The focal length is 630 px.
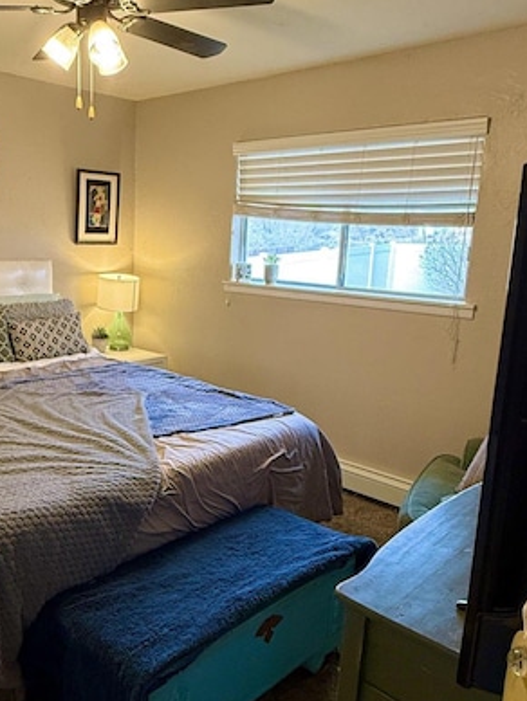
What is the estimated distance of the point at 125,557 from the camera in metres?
1.85

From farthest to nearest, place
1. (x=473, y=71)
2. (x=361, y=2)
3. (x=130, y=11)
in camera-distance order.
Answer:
1. (x=473, y=71)
2. (x=361, y=2)
3. (x=130, y=11)

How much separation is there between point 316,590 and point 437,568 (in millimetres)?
759

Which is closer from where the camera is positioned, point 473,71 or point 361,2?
point 361,2

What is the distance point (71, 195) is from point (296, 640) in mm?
3120

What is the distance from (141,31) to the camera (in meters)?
2.23

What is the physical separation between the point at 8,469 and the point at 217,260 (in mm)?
2412

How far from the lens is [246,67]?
3.51m

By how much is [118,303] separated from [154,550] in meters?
2.41

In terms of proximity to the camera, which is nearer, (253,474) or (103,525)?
(103,525)

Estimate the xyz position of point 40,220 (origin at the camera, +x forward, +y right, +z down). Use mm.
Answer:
(3864, -1442, -831)

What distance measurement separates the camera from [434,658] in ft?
3.70

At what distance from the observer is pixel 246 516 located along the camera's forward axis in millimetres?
2267

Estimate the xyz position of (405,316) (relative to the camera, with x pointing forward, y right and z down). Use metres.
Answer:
(3.35, 0.68, -0.17)

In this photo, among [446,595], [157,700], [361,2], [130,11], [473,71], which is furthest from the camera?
[473,71]

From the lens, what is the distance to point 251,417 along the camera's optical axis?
268 centimetres

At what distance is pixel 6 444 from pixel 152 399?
2.79 ft

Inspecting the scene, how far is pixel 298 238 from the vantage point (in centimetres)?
379

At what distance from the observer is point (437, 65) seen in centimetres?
313

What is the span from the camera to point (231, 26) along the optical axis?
2806 millimetres

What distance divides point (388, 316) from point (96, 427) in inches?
68.2

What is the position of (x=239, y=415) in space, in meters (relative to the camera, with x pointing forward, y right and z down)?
(2.68, -0.12, 0.28)
